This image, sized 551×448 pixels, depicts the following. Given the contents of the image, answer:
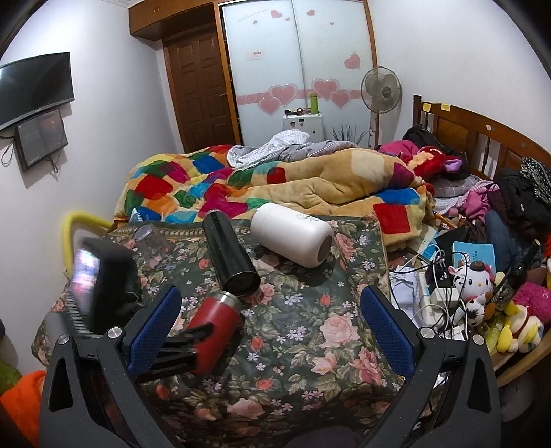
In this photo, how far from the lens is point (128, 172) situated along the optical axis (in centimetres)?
166.2

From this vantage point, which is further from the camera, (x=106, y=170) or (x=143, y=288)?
(x=106, y=170)

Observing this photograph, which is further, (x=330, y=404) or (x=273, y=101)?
(x=273, y=101)

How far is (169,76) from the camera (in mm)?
2071

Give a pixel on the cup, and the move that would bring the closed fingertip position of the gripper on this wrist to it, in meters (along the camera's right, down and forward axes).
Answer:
[215, 329], offset (-0.068, 0.092, 0.113)

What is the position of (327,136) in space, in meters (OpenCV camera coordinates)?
(0.604, -0.943, 2.012)

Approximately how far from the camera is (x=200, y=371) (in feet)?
0.67

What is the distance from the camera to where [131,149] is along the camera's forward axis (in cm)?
168.6

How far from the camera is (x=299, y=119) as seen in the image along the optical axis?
1.65 m

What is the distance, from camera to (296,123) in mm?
1679

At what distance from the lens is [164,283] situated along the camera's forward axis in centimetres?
37.8

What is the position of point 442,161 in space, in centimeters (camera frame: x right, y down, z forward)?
(79.6, -30.4, 70.2)

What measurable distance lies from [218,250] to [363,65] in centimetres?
231.2

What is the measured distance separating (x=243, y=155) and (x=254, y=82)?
1.25m

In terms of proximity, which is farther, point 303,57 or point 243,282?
point 303,57

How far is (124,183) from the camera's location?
159.9cm

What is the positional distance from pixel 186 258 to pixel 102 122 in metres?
1.76

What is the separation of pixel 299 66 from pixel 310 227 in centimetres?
204.7
